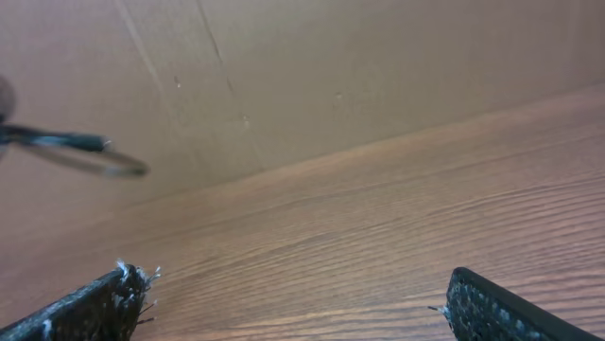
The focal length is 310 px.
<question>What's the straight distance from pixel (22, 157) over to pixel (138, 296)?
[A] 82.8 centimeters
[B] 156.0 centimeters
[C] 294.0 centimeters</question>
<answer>[A] 82.8 centimeters</answer>
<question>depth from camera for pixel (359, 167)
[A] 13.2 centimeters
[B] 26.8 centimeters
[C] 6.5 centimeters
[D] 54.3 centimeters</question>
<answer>[D] 54.3 centimeters</answer>
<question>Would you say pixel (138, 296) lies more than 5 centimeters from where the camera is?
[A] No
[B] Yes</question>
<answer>[B] Yes</answer>
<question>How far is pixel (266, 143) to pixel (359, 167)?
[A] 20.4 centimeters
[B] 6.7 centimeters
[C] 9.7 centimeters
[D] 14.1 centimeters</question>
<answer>[A] 20.4 centimeters</answer>
